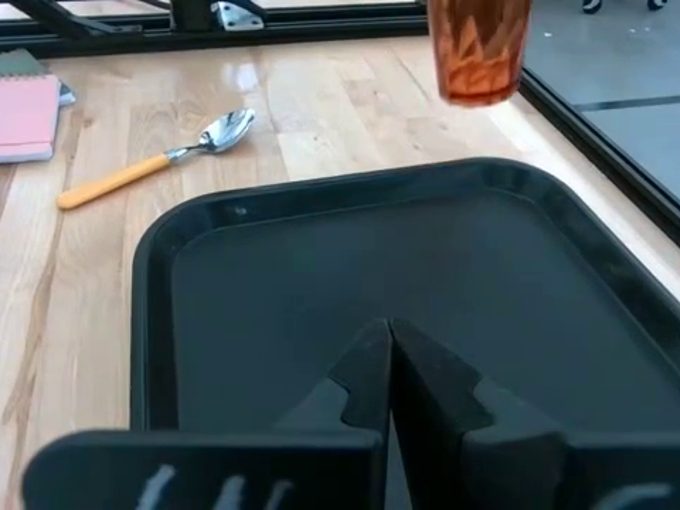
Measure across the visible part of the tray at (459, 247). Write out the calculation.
True span ~ 36.1 cm
Edge pixels: (133, 296), (668, 294)
Span in pixels = sqrt((668 - 133)**2 + (296 - 294)**2) = 535 px
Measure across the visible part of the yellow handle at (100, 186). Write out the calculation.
True span ~ 9.6 cm
Edge pixels: (56, 204), (168, 160)
Span in pixels = sqrt((168 - 56)**2 + (204 - 160)**2) = 120 px
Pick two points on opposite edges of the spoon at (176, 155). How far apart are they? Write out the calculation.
True span ~ 18.6 cm
Edge pixels: (65, 209), (254, 118)
Span in pixels = sqrt((254 - 65)**2 + (209 - 118)**2) = 210 px
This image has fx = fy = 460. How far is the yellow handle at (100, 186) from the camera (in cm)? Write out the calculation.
Depth = focal length * true span / span in pixels = 460 * 9.6 / 120 = 36.8 cm
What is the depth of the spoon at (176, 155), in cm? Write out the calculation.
Depth = focal length * true span / span in pixels = 460 * 18.6 / 210 = 40.7 cm
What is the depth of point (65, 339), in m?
0.288
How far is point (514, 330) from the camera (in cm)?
31.3
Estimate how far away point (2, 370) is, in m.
0.271
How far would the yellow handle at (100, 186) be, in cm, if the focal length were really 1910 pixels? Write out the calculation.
Depth = focal length * true span / span in pixels = 1910 * 9.6 / 120 = 152.8 cm
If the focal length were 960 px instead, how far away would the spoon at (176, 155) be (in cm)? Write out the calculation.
Depth = focal length * true span / span in pixels = 960 * 18.6 / 210 = 85.0 cm
